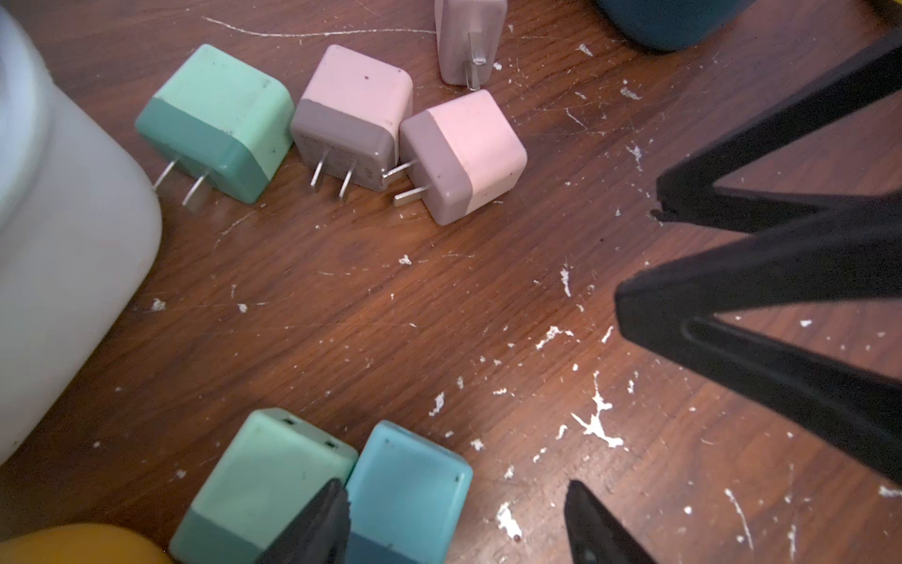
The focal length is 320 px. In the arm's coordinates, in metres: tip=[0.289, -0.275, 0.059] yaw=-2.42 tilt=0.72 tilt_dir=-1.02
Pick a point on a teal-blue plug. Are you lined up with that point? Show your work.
Teal-blue plug: at (405, 487)
Where the gripper would land if lowered vertically: (444, 472)
Offset right in the image ~ -0.014 m
Offset up in the image ~ -0.004 m
Image right, in the arm's axes = (cos(yaw), sin(yaw)) = (cos(-2.42), sin(-2.42)) = (-0.751, -0.661)
Image up, in the arm's axes = (-sin(yaw), cos(yaw)) = (0.661, -0.751)
Move = offset right * image right + offset up * image up = -0.014 * (-0.751, -0.661) + (-0.004) * (0.661, -0.751) = (0.008, 0.012) m
Goal = tip + move = (0.289, -0.275) + (0.008, 0.012) = (0.297, -0.263) m
Distance to move = sqrt(0.008**2 + 0.012**2) = 0.014 m
Lined up (within 0.02 m)? 0.014 < 0.02, so yes
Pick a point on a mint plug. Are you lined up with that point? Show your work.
Mint plug: at (219, 123)
Where the gripper would land if lowered vertically: (444, 472)
Offset right in the image ~ -0.090 m
Offset up in the image ~ 0.122 m
Image right, in the arm's axes = (cos(yaw), sin(yaw)) = (cos(-2.42), sin(-2.42)) = (-0.751, -0.661)
Image up, in the arm's axes = (-sin(yaw), cos(yaw)) = (0.661, -0.751)
Move = offset right * image right + offset up * image up = -0.090 * (-0.751, -0.661) + 0.122 * (0.661, -0.751) = (0.148, -0.032) m
Goal = tip + move = (0.289, -0.275) + (0.148, -0.032) = (0.437, -0.307) m
Distance to move = sqrt(0.148**2 + (-0.032)**2) = 0.151 m
Lined up (within 0.02 m)? 0.151 >= 0.02, so no
